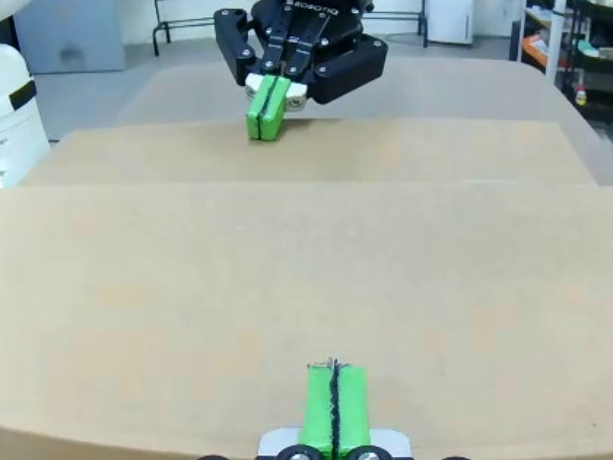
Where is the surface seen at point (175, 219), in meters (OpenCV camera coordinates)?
(-0.052, -0.004, 0.207)

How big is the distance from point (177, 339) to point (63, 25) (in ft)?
13.408

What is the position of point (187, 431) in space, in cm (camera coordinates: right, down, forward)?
(-3.6, 6.0, 14.8)

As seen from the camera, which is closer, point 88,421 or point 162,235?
point 88,421

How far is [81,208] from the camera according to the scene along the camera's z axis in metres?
0.217

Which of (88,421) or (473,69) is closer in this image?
(88,421)

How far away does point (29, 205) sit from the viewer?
0.729 feet

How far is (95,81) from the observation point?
3.464m

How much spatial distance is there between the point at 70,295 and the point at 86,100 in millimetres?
3357

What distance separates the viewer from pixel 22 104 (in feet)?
2.067

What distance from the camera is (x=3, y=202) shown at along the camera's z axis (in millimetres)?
228

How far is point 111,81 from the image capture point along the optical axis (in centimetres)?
341.1

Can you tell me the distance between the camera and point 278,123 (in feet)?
1.033

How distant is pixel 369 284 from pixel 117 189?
0.392 feet

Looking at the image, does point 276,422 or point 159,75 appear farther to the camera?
point 159,75

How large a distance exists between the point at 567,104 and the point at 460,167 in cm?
44.2

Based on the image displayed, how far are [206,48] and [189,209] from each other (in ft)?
12.639

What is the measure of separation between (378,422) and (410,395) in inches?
0.53

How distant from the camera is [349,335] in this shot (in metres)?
0.166

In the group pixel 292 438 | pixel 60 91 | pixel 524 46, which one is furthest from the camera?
pixel 60 91

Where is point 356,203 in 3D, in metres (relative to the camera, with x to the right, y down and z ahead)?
(0.020, -0.010, 0.208)

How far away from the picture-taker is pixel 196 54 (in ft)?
12.095

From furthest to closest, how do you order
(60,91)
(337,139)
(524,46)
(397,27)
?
(397,27) → (60,91) → (524,46) → (337,139)
